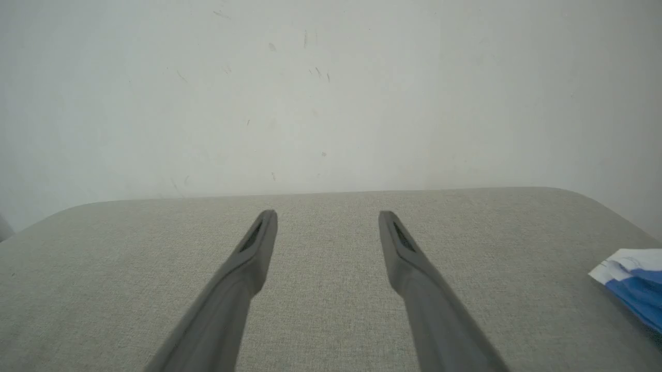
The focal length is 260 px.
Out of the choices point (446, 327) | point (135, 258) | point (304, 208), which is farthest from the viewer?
point (304, 208)

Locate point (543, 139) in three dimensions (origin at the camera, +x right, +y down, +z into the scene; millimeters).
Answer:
(417, -129, 496)

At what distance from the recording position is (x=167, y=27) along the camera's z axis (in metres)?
0.471

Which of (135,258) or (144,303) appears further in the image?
(135,258)

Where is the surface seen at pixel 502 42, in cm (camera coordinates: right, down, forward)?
(29.2, -28.0, 42.8)

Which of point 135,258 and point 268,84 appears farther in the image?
point 268,84

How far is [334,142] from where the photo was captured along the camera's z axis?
0.546 m

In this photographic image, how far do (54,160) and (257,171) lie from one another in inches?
22.49

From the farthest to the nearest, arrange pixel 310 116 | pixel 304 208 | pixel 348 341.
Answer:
pixel 310 116
pixel 304 208
pixel 348 341

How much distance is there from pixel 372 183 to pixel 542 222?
319 mm

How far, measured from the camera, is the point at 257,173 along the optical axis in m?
0.602

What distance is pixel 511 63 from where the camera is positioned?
44.2 cm

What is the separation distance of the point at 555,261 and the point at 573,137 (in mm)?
373

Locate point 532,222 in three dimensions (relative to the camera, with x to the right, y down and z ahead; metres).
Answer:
(0.270, 0.024, 0.339)

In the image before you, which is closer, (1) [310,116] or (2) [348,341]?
(2) [348,341]

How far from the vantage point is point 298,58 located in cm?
47.6

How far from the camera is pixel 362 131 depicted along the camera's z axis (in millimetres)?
529

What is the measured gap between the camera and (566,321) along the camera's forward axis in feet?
0.677

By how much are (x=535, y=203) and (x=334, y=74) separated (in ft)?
1.329

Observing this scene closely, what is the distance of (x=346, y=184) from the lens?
1.939ft

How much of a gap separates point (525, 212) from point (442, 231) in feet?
0.466

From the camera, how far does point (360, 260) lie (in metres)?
0.285

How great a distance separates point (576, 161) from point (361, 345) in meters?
0.602
